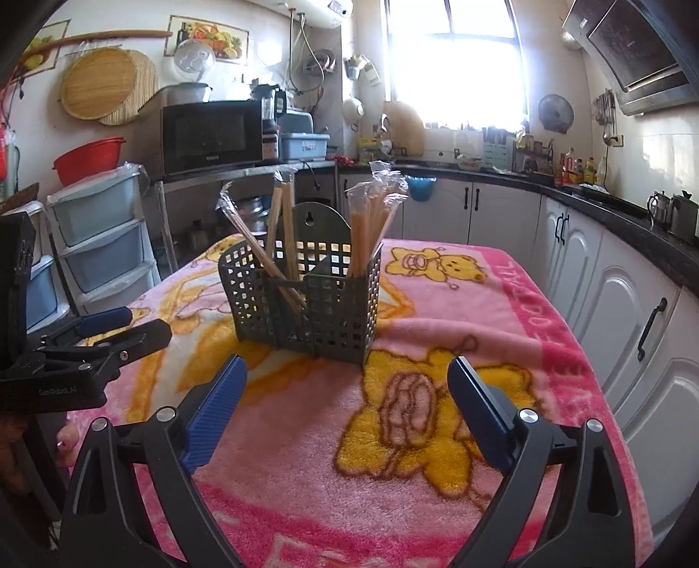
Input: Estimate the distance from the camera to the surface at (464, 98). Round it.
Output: 155 centimeters
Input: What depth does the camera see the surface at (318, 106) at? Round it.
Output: 168 centimeters
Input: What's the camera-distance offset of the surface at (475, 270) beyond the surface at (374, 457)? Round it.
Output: 32 centimeters
